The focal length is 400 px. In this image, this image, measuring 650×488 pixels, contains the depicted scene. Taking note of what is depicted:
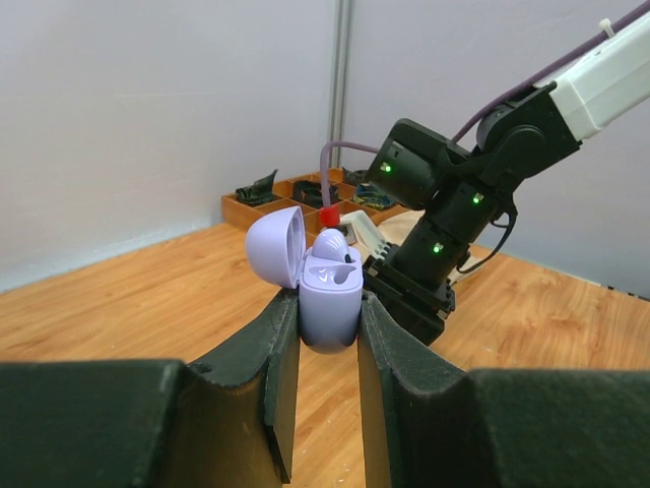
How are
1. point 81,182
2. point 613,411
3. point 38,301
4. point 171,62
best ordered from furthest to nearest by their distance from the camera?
point 171,62 → point 81,182 → point 38,301 → point 613,411

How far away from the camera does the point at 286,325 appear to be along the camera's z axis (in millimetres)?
105

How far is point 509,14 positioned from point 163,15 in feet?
1.907

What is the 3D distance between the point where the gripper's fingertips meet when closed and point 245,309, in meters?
0.398

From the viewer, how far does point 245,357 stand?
83 mm

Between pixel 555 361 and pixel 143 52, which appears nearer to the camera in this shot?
pixel 555 361

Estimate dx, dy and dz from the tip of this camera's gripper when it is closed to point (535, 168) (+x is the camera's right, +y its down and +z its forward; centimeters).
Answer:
(16.9, -8.4, 17.5)

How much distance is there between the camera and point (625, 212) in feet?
2.212

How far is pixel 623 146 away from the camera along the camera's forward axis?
25.58 inches

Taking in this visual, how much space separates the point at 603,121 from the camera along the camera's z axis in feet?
1.003

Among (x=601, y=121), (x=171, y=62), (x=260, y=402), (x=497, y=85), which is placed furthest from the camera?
(x=497, y=85)

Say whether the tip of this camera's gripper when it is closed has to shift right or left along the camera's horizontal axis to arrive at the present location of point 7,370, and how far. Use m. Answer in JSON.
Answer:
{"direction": "left", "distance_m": 0.027}

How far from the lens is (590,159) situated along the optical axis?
2.237ft

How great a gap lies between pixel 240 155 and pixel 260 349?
755 millimetres

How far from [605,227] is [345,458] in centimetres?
63.3

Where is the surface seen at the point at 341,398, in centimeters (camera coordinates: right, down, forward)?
(1.1, 15.2, 40.1)

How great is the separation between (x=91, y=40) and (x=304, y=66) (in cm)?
42.9

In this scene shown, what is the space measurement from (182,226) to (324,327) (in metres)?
0.687

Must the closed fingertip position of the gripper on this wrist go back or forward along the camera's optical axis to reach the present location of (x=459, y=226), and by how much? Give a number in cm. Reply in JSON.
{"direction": "forward", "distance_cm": 21.5}

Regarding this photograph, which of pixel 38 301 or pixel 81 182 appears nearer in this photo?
pixel 38 301

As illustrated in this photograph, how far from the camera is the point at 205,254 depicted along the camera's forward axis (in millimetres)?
655

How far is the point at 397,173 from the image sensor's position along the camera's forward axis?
0.358 meters

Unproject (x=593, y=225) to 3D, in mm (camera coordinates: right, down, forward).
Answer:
(474, -40, 709)

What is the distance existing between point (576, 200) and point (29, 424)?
835mm

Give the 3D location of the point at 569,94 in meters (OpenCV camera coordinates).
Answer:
(0.184, -0.119, 0.303)

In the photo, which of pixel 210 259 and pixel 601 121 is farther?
pixel 210 259

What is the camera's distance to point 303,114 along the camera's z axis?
0.896m
